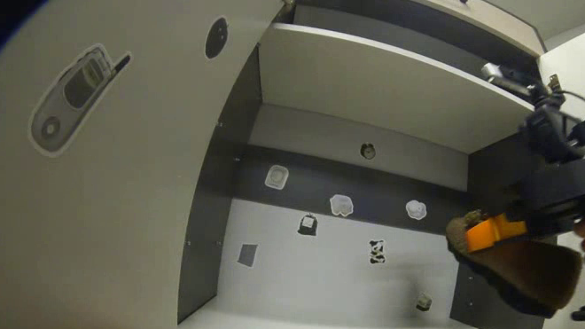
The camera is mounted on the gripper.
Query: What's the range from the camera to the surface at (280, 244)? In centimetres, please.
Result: 48.1 cm.
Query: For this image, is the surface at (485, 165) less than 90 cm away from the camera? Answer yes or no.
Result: Yes.
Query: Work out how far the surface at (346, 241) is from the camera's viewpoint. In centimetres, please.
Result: 48.5 cm.
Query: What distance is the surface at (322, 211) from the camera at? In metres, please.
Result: 0.501 m.
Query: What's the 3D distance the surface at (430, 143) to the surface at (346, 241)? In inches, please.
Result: 11.8 in.
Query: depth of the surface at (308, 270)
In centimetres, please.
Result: 46.9 cm.
